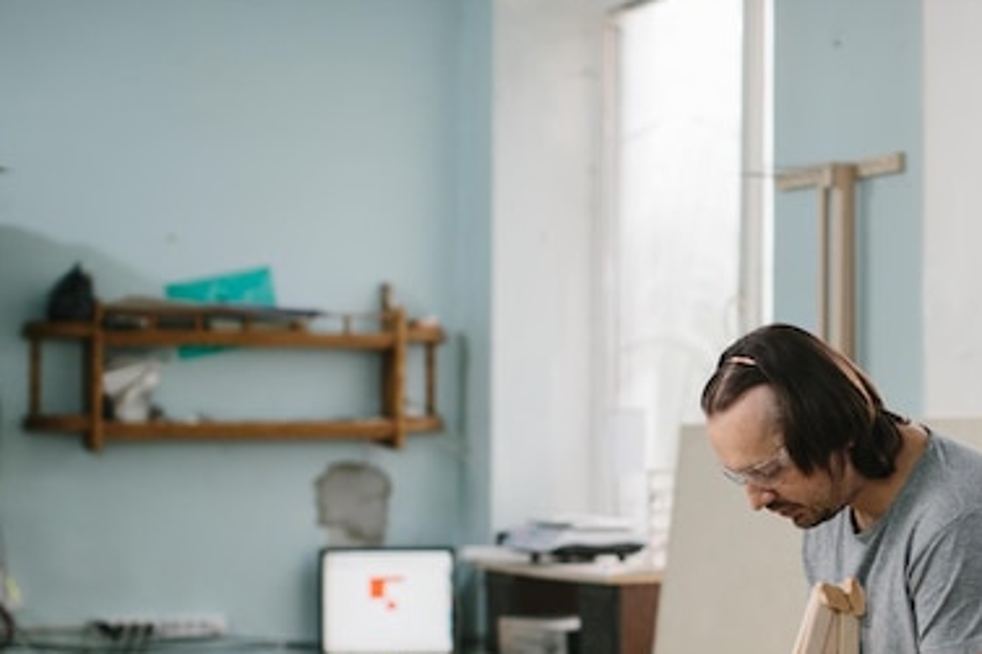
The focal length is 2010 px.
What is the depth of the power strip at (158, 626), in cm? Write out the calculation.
Opposite edges: (93, 630), (227, 626)
True span ≈ 39.6 cm
Span in the image = √((227 - 93)² + (630 - 626)²) = 134 px
Depth = focal length × true span / span in the image = 2010 × 39.6 / 134 = 594.0 cm
